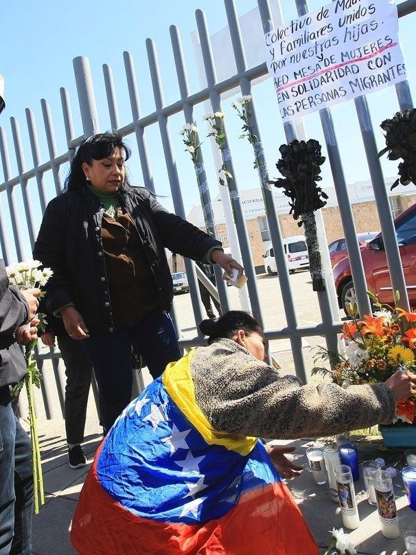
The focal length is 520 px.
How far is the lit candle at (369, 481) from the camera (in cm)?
230.7
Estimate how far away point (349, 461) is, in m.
2.46
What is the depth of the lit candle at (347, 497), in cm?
215.6
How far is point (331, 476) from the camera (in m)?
2.42
